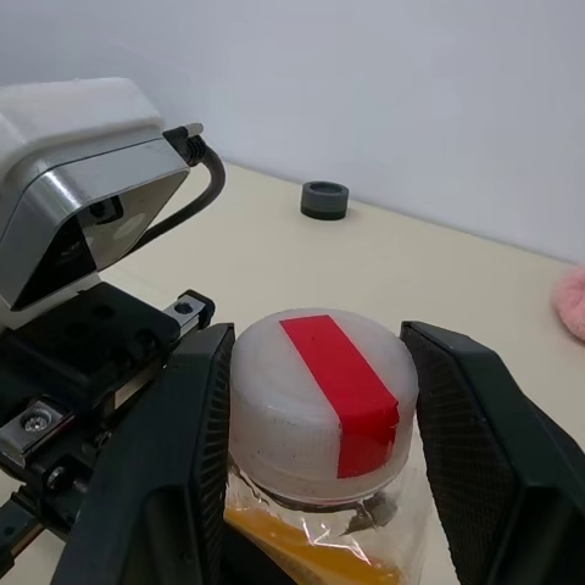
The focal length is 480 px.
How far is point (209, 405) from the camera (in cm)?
7.1
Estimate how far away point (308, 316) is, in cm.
10.3
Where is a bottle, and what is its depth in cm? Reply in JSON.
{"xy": [326, 492], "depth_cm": 8.7}
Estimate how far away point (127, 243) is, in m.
0.135
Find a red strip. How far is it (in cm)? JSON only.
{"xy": [355, 390], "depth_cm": 8.3}
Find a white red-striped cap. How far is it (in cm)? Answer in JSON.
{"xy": [326, 386], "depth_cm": 8.4}
